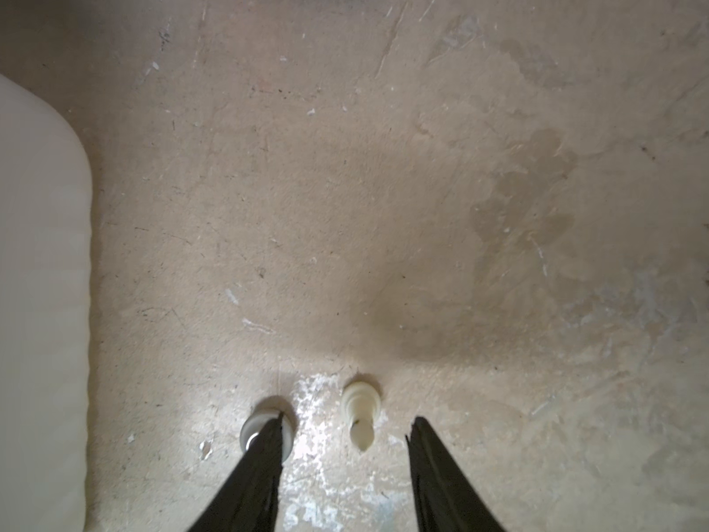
Compute the depth of the spot at pixel x=302, y=376 in camera coordinates. Measure in centimetres. Leave out the unit.
Answer: 14.7
Which is further into the scene, the spot at pixel x=520, y=125 or the spot at pixel x=438, y=495?
Answer: spot at pixel x=520, y=125
Could you estimate how far the spot at pixel x=619, y=211 is from the camera in centimetres? Leave out the unit.
Answer: 14.7
Please give distance of the spot at pixel x=520, y=125 from the spot at pixel x=400, y=256. Measure in centimetres. Leave out the unit.
Answer: 8.2
